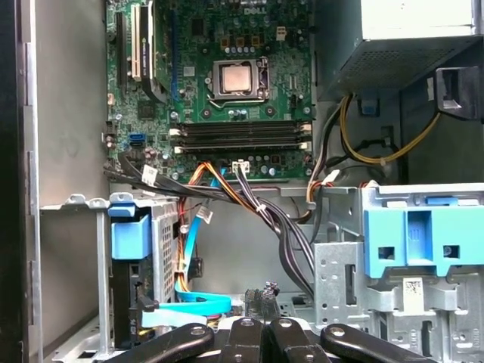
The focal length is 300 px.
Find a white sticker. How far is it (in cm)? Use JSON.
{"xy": [414, 306], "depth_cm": 20.6}
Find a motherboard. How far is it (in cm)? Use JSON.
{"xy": [209, 76], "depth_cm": 35.4}
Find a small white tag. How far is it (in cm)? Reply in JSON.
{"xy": [204, 213], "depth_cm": 31.7}
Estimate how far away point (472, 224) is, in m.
0.196
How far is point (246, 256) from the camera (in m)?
0.373
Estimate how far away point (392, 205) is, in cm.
20.2
